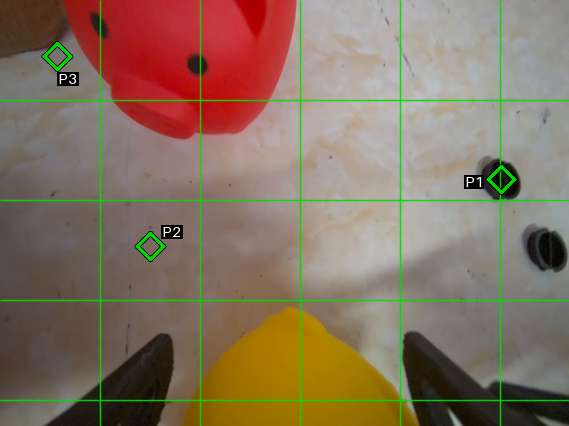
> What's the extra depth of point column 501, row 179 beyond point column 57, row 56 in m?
0.047 meters
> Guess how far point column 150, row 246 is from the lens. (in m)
0.153 meters
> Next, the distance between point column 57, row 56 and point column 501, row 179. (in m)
0.356 meters
